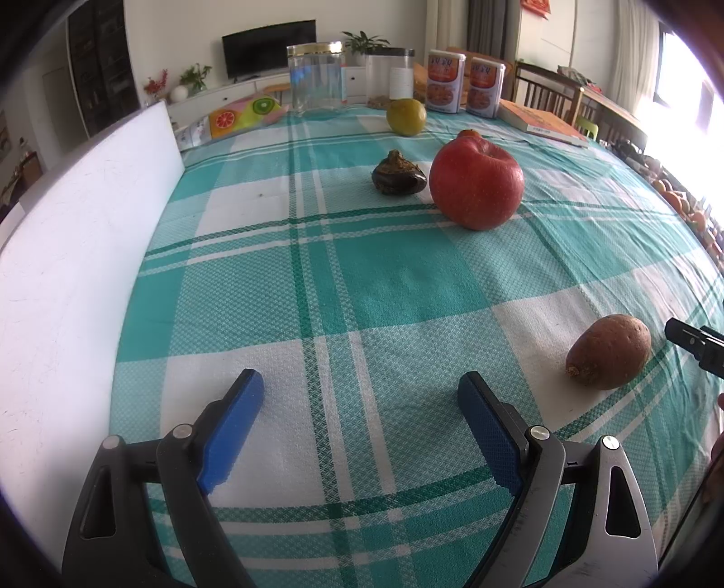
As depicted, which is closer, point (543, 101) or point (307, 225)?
point (307, 225)

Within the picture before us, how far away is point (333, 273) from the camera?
0.157 metres

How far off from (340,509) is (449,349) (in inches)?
3.42

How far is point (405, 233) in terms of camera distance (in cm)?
17.9

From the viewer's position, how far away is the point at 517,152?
29.8 centimetres

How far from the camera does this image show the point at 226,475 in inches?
2.56

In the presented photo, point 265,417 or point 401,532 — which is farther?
point 265,417

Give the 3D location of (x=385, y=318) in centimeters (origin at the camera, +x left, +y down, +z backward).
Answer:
(-1.3, 0.9, -13.8)

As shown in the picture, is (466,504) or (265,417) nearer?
(466,504)

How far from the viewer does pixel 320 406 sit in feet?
0.365

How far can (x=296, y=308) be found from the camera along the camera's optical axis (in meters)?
0.142

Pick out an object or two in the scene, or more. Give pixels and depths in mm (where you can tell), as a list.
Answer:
- brown sweet potato [608, 350]
- white board [68, 253]
- yellow-green pear [406, 117]: 276 mm
- dark water chestnut [399, 174]
- red apple [476, 182]: 147 mm

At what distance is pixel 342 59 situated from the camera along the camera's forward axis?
0.308 m

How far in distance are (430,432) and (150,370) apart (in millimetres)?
144

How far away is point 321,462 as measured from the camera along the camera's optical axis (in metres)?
0.097

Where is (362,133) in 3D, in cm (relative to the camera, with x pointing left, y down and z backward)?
(-0.5, -20.6, -30.4)

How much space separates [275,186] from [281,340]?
0.154 meters

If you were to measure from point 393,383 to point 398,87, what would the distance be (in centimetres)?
45.3
